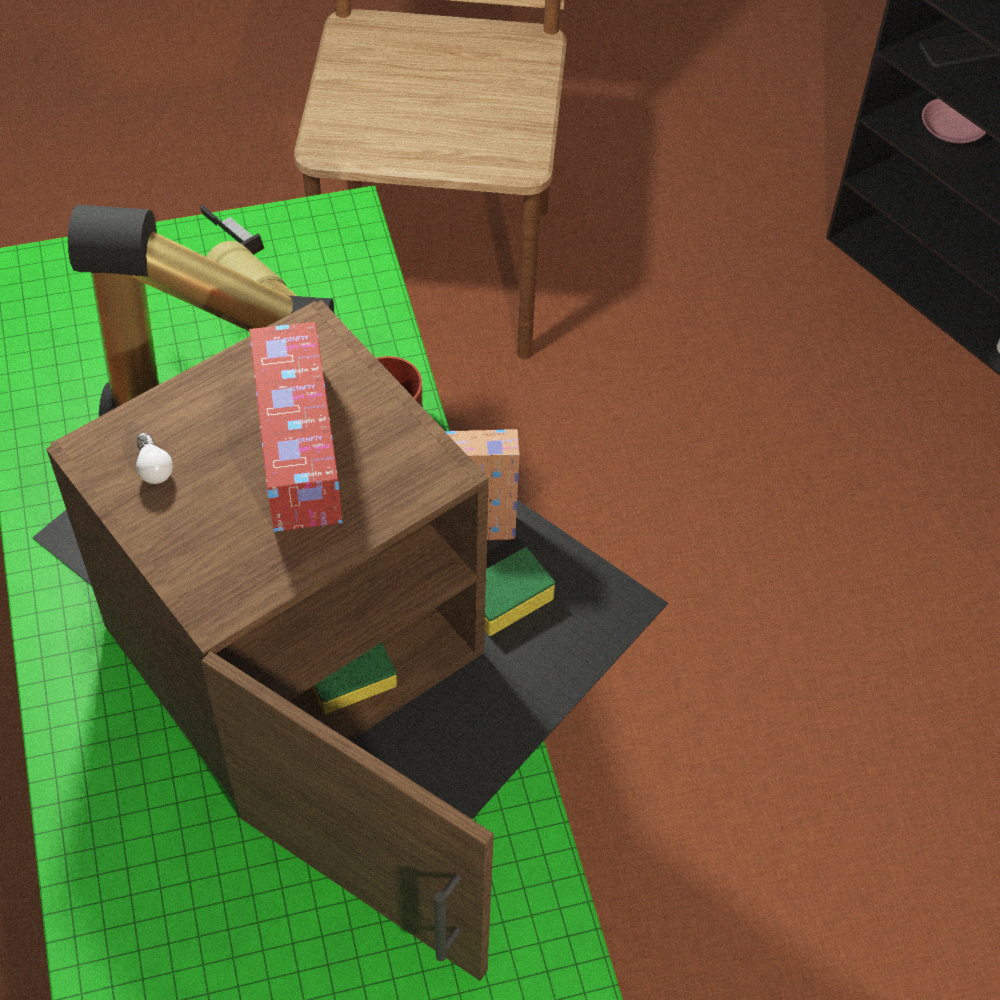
Let me know whether the box @ <295, 427> exceeds 0.05 m in width. (yes/no) -> yes
Let me know whether the sponge @ <515, 590> exceeds 0.15 m in width. (yes/no) -> no
Is the bulb or is the sponge @ <515, 590> the farther one from the camera? -> sponge
